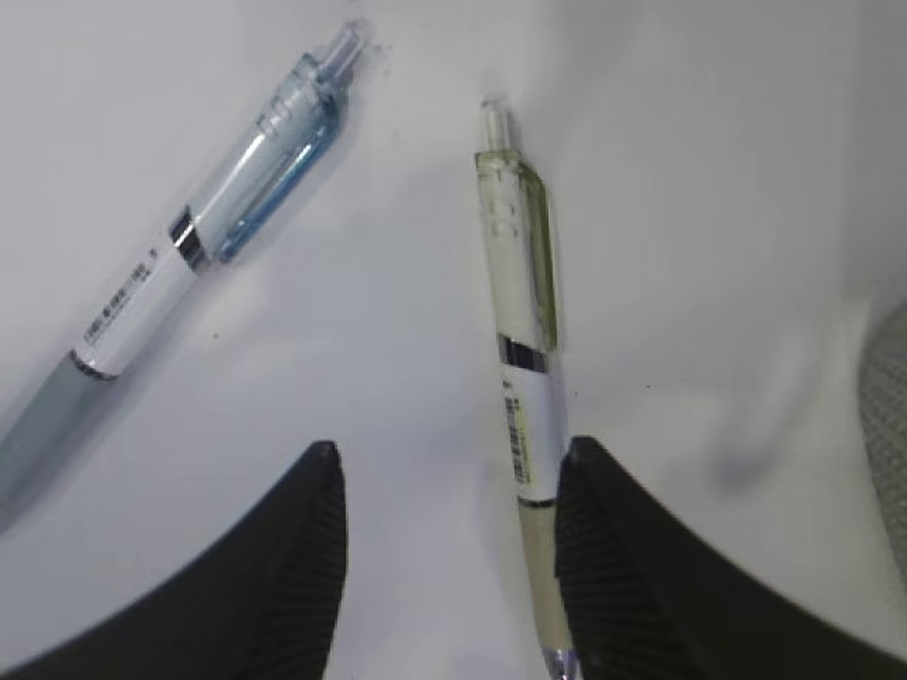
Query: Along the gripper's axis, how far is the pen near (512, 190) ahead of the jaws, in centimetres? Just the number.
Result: 5.6
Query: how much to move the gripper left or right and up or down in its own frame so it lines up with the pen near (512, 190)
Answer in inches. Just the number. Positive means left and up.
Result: [-0.6, 1.3]
